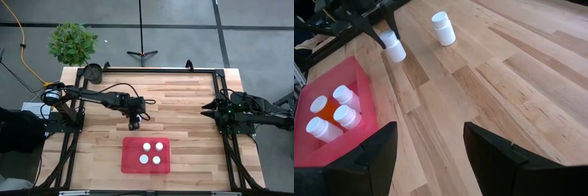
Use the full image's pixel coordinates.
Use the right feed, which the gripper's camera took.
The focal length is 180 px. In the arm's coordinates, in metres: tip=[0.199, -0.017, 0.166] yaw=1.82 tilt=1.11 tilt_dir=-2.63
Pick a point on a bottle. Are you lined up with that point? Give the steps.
Bottle: at (394, 48)
Where the gripper would land if it went straight down: (485, 190)
Error right in the picture ~ -0.123 m
Error up in the picture ~ 0.296 m
Picture right, in the arm's axes = (cos(yaw), sin(yaw)) = (cos(1.82), sin(1.82)) = (-0.247, 0.969)
Picture up, in the arm's axes = (-sin(yaw), cos(yaw)) = (-0.969, -0.247)
Move = error right * picture right + error up * picture up = -0.123 * (-0.247, 0.969) + 0.296 * (-0.969, -0.247) = (-0.256, -0.192) m
Target = tip + move = (0.199, -0.017) + (-0.256, -0.192) = (-0.057, -0.209) m
Length of the move = sqrt((-0.256)**2 + (-0.192)**2) = 0.320 m
Lined up (within 0.02 m)? 0.320 >= 0.02, so no
